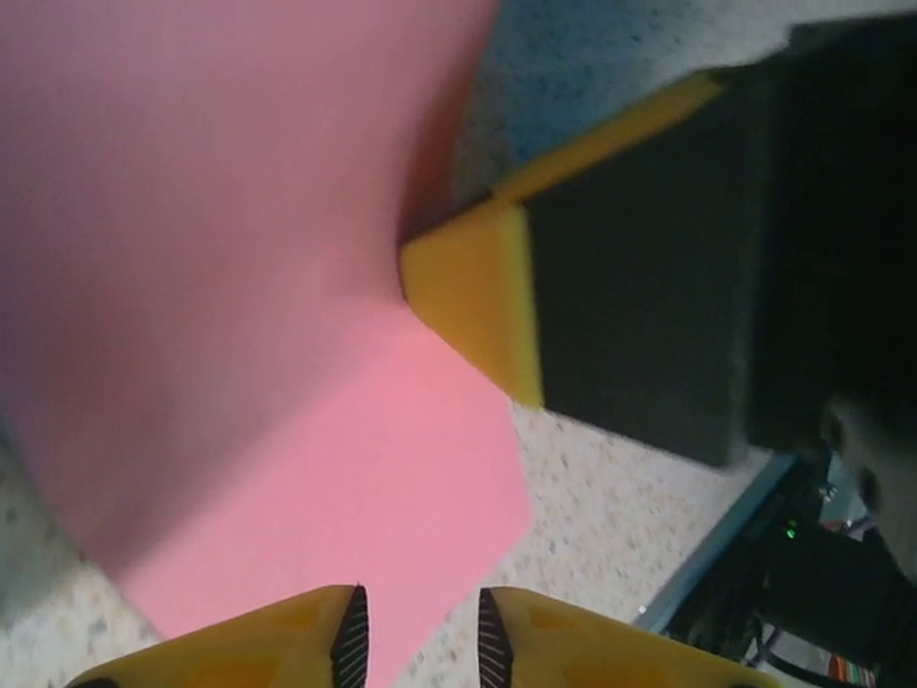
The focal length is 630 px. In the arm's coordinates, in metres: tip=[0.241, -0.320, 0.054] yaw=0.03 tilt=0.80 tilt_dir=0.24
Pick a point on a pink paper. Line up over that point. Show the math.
Pink paper: pixel (161, 194)
Spot straight below the gripper: (271, 515)
Gap right in the picture ≈ -0.014 m
Gap up in the picture ≈ 0.059 m
Picture right, in the arm's axes = (cos(yaw), sin(yaw)) = (cos(0.03), sin(0.03)) = (1.000, 0.030)
Picture up, in the arm's axes = (-sin(yaw), cos(yaw)) = (-0.030, 1.000)
Move = gap right × picture right + gap up × picture up = -0.014 × (1.000, 0.030) + 0.059 × (-0.030, 1.000) = (-0.016, 0.059) m
Target = tip + move = (0.241, -0.320) + (-0.016, 0.059) = (0.225, -0.261) m
Length of the move = √((-0.016)² + 0.059²) = 0.061 m
Lined up already (within 0.02 m)? 0.061 ≥ 0.02, so no
